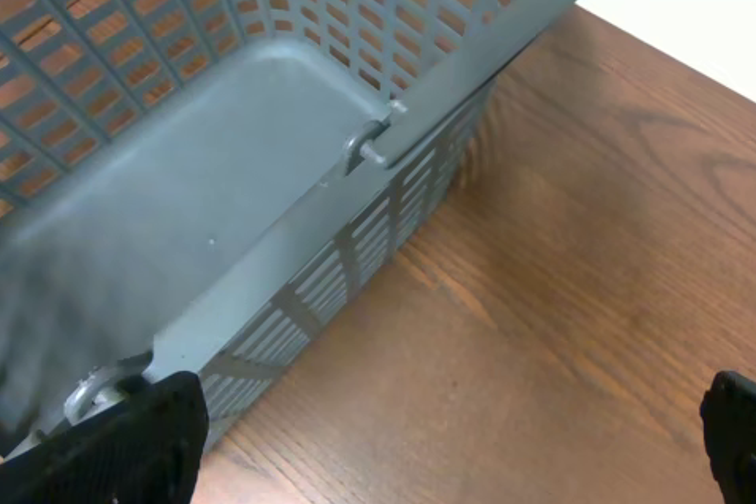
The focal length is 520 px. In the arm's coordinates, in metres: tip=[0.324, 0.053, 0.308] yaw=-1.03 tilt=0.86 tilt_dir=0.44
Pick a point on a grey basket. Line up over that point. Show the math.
Grey basket: pixel (276, 62)
Going straight down, the gripper lands at: (400, 430)
Error right in the picture ~ -0.127 m
Error up in the picture ~ 0.311 m
Picture right, in the arm's axes = (cos(yaw), sin(yaw)) = (cos(-1.03), sin(-1.03)) = (0.515, -0.857)
Picture up, in the arm's axes = (-sin(yaw), cos(yaw)) = (0.857, 0.515)
Move = error right * picture right + error up * picture up = -0.127 * (0.515, -0.857) + 0.311 * (0.857, 0.515) = (0.201, 0.269) m
Target = tip + move = (0.324, 0.053) + (0.201, 0.269) = (0.525, 0.322) m
Distance to move = sqrt(0.201**2 + 0.269**2) = 0.336 m
Lined up before moving (within 0.02 m)? 0.336 >= 0.02, so no
